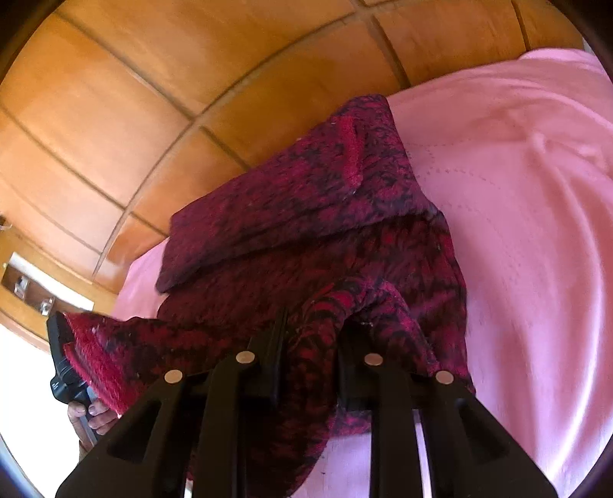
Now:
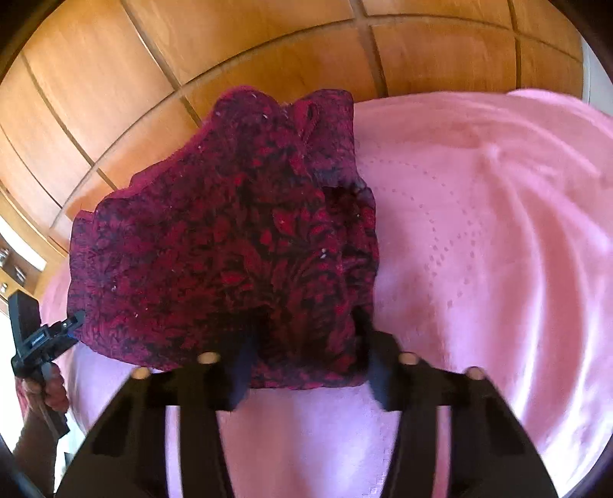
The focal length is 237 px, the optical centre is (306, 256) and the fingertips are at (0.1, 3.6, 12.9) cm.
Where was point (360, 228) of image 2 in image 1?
[443, 260]
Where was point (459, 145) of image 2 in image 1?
[505, 138]
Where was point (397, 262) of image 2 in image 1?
[478, 285]
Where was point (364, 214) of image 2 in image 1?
[442, 242]
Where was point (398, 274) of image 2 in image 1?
[481, 297]
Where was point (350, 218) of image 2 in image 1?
[430, 250]
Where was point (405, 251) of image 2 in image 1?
[484, 272]
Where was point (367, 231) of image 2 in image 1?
[450, 261]
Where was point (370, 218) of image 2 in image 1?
[448, 245]
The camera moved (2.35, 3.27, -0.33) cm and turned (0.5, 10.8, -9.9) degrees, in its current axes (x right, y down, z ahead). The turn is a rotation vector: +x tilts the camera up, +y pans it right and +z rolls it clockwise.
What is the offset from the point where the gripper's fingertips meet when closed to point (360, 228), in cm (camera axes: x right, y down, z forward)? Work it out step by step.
Match in image 1: (443, 260)
Lens distortion: large, but it has little effect on this depth
With the camera's turn undone = (443, 260) rotated by (-0.5, -10.8, 9.9) degrees = (386, 280)
Disparity in y = 280 - 228 = 52 px
Pixels from centre = 280 - 256 = 24 px
Depth = (focal length * move down - pixels from centre * move ahead) / disparity = (237 * 3.27 - 24 * (-0.33)) / 52 = (774.99 - (-7.92)) / 52 = 782.91 / 52 = 15.1 cm
Right of the camera = (x - centre x) * depth / focal length = (360 - 306) * 15.1 / 237 = 3.4 cm
Down from the camera = (y - centre y) * depth / focal length = (228 - 256) * 15.1 / 237 = -1.8 cm
Offset = (right, down, depth) - fingertips = (3.4, -1.8, 15.1) - (0.1, 3.6, 12.9) = (3.3, -5.4, 2.2) cm
Between the fingers? no
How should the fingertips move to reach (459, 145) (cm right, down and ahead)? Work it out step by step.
Match in image 1: (505, 138)
Lens distortion: large, but it has little effect on this depth
With the camera's turn undone = (505, 138) rotated by (-0.5, -10.8, 9.9) degrees = (452, 183)
Disparity in y = 183 - 145 = 38 px
Pixels from centre = 183 - 256 = -73 px
Depth = (focal length * move down - pixels from centre * move ahead) / disparity = (237 * 3.27 - (-73) * (-0.33)) / 38 = (774.99 - 24.09) / 38 = 750.9 / 38 = 19.8 cm
Right of the camera ~ 16.9 cm
Down from the camera ~ -12.2 cm
Offset = (right, down, depth) - fingertips = (16.9, -12.2, 19.8) - (0.1, 3.6, 12.9) = (16.8, -15.8, 6.9) cm
Between the fingers? no
